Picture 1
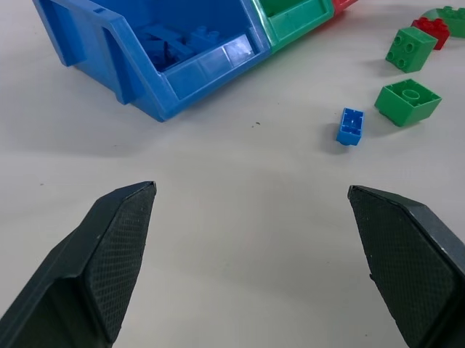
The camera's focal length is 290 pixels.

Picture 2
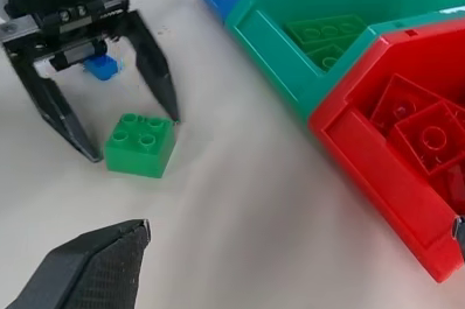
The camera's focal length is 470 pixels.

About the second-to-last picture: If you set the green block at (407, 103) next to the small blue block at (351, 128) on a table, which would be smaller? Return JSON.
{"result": "small blue block"}

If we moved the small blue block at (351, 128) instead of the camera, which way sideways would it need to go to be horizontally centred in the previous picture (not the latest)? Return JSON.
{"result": "left"}

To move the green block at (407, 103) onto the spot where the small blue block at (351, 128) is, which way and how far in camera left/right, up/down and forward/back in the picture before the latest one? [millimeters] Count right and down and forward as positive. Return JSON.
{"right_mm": -45, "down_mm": 20, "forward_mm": -5}

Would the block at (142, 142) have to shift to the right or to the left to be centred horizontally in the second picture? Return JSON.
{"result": "right"}

